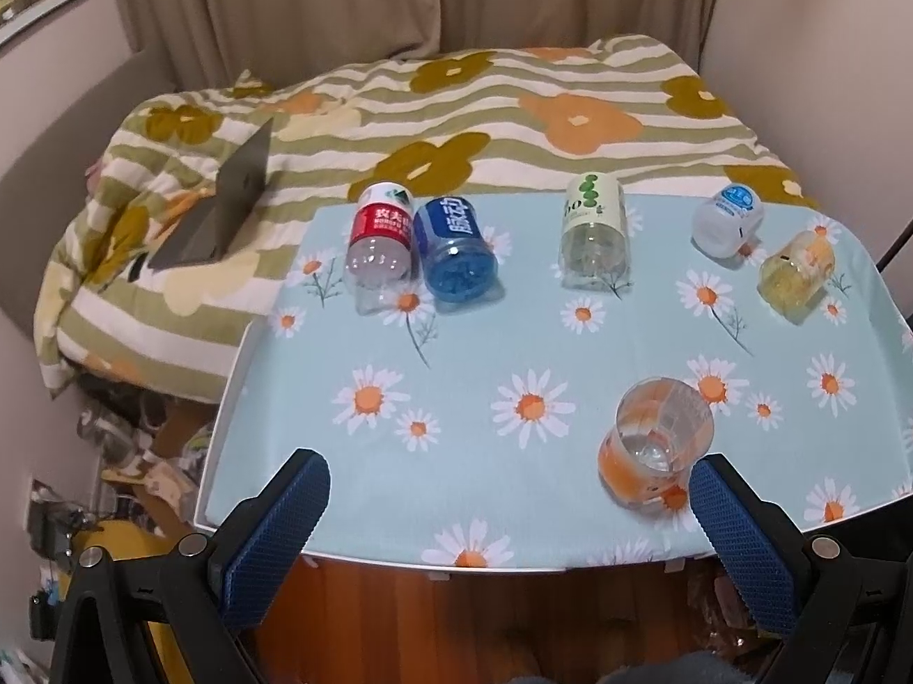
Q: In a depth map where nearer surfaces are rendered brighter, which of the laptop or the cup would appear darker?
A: the laptop
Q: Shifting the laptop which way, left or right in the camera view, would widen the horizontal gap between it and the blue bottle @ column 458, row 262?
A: left
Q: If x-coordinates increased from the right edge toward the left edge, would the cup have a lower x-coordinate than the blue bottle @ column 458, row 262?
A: yes
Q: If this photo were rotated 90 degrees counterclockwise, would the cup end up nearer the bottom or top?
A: top
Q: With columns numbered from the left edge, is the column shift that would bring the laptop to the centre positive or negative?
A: positive
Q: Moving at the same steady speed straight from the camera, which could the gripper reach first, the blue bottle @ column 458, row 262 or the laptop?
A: the blue bottle
